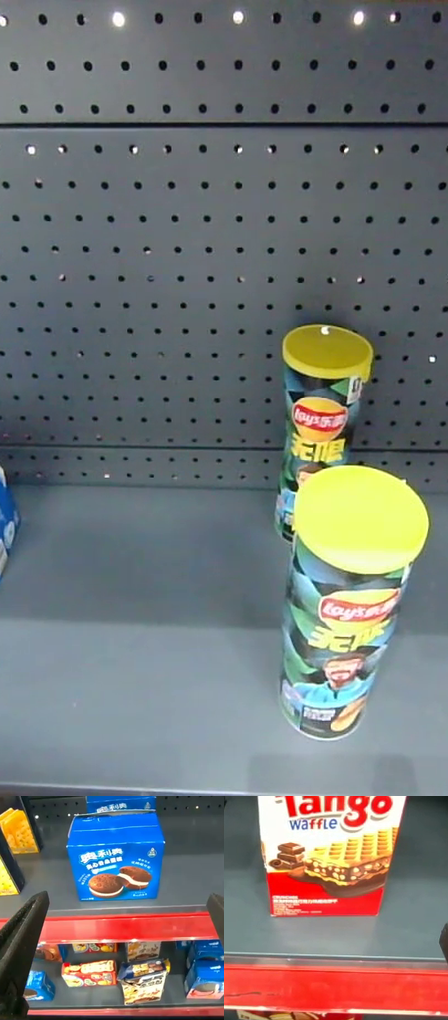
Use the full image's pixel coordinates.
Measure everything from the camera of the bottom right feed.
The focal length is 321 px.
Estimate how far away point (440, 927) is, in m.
0.28
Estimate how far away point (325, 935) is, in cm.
27.0
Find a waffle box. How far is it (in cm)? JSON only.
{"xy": [328, 837], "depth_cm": 23.3}
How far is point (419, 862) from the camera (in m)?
0.34
